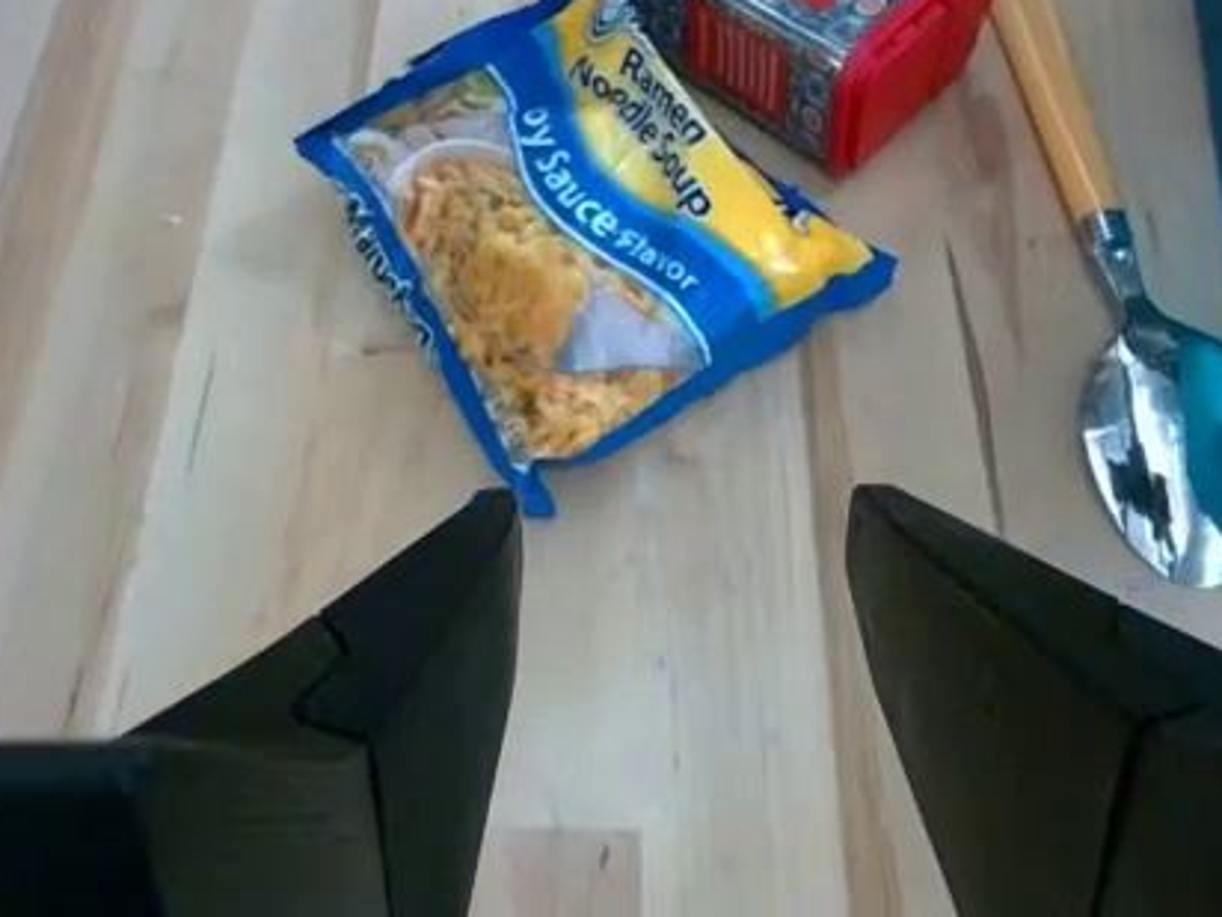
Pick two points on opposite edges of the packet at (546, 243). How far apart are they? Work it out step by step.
True size: about 9.3 cm
Endpoints: (417, 329), (716, 130)
Apparent size = sqrt((716 - 417)^2 + (329 - 130)^2) = 359 px
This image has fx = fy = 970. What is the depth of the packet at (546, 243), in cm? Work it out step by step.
Depth = focal length * true size / apparent size = 970 * 9.3 / 359 = 25.1 cm
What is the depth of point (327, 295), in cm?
28.5
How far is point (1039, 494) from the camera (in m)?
0.24
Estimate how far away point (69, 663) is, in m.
0.24
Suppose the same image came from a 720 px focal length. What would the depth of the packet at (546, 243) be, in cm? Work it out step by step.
Depth = focal length * true size / apparent size = 720 * 9.3 / 359 = 18.7 cm
